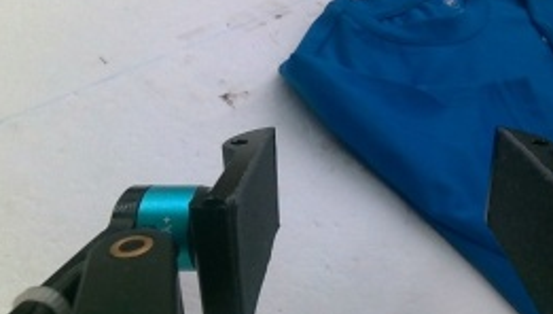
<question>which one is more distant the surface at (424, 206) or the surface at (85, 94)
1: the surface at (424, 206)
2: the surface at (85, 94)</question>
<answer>2</answer>
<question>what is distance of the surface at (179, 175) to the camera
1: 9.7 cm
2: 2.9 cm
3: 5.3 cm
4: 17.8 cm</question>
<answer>4</answer>
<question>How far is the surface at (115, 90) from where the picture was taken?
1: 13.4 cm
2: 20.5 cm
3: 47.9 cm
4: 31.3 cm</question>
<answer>2</answer>
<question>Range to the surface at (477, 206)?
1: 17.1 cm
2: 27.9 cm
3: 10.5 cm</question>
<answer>1</answer>
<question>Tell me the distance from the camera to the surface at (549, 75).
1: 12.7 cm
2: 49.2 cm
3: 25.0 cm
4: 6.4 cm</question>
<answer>3</answer>
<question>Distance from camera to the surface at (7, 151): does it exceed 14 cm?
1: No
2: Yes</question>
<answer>2</answer>
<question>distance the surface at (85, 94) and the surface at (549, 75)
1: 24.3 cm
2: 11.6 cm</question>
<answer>1</answer>
